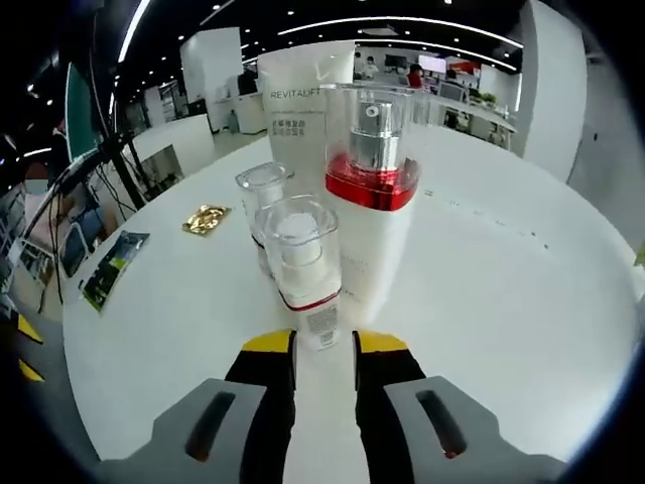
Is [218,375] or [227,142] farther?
[227,142]

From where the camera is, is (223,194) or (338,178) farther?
(223,194)

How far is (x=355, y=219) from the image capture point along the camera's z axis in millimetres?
89

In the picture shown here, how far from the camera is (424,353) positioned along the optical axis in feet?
0.468

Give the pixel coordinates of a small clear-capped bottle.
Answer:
(263, 202)

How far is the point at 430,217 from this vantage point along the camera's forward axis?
0.863 feet

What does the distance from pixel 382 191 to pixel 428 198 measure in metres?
0.262

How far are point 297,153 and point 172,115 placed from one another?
5.650 meters

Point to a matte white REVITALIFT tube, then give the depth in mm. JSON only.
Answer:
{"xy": [297, 106], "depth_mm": 89}

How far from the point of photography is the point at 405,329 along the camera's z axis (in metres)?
0.160

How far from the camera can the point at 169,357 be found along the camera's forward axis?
0.454 feet

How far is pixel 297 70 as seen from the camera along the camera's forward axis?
0.263 ft

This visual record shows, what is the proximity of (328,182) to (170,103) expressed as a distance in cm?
570.5

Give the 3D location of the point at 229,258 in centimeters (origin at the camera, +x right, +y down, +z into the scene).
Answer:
(-10.9, 2.4, 22.8)

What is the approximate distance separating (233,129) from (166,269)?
398.4cm

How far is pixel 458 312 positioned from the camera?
165 mm

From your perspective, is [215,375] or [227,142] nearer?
[215,375]

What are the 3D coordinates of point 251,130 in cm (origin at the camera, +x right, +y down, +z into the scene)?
(-122.5, -180.5, 311.2)

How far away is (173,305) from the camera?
181mm

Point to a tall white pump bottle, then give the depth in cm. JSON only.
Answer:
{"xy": [373, 212], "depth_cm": 8.2}
